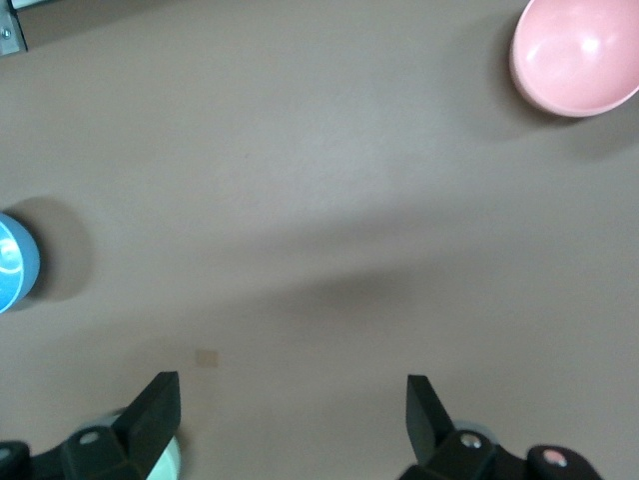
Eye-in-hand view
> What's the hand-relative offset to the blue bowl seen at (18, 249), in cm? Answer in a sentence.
The blue bowl seen at (18, 249) is 33.9 cm left, 1.8 cm up and 28.8 cm forward.
